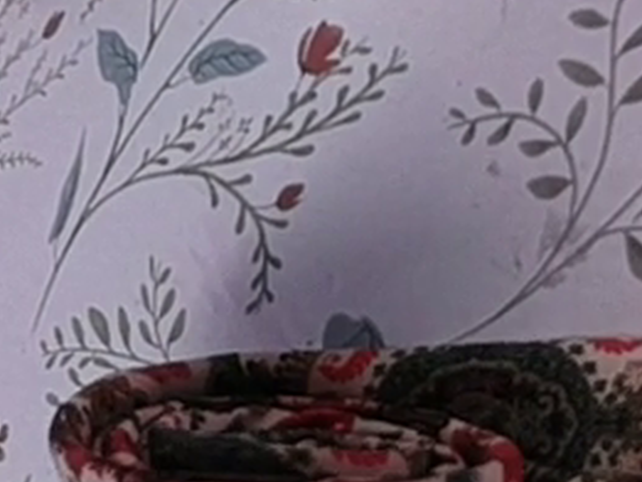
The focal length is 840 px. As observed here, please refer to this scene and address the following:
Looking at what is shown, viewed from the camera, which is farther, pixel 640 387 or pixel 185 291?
pixel 185 291

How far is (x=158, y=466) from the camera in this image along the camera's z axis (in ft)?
0.301

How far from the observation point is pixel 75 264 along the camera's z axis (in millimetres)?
196

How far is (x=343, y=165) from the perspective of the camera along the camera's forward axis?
153 mm

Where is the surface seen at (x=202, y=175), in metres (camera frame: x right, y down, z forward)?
(-0.025, -0.014, 0.175)

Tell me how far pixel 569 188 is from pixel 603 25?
0.028 metres

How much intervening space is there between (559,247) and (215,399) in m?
0.058

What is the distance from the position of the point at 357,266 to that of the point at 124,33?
0.330 feet

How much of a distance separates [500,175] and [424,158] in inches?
0.60

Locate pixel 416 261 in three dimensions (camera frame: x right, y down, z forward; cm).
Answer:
(1.6, 0.3, 13.9)

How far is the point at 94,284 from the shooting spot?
7.46 inches

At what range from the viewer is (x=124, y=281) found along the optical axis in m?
0.183

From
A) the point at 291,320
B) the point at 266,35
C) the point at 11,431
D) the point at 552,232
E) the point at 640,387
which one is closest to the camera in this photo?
the point at 640,387

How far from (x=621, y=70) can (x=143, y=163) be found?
109 millimetres

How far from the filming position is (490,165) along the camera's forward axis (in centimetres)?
13.5

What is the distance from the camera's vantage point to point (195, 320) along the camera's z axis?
16.7cm

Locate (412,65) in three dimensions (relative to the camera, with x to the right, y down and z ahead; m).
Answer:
(0.016, -0.032, 0.149)

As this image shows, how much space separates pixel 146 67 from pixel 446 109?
0.282 ft

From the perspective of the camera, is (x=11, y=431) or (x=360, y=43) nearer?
(x=360, y=43)

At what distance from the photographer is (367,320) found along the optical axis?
0.467 ft

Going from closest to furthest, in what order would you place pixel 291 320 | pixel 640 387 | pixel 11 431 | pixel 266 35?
pixel 640 387 → pixel 291 320 → pixel 266 35 → pixel 11 431

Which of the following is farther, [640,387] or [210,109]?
[210,109]

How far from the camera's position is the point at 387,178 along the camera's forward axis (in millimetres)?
146
